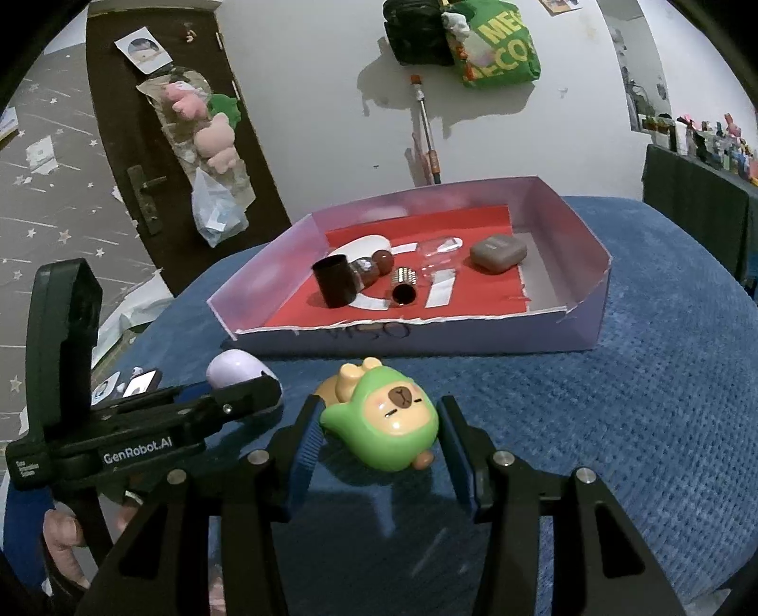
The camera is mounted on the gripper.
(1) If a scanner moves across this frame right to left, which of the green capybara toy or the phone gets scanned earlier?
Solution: the green capybara toy
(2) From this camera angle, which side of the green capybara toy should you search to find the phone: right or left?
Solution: left
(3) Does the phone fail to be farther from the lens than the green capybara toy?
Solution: no
